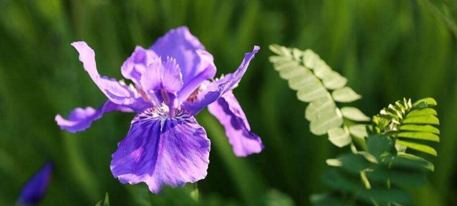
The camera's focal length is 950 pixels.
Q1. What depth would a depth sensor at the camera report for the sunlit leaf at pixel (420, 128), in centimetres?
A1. approximately 40.4 cm

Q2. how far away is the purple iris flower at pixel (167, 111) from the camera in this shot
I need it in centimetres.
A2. approximately 44.8 cm

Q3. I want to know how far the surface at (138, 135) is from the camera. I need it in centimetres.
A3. approximately 41.8 cm

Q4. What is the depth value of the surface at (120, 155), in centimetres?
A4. approximately 40.6 cm

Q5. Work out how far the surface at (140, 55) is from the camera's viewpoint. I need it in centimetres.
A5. approximately 47.0 cm

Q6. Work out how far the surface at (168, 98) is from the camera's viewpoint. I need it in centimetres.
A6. approximately 44.9 cm

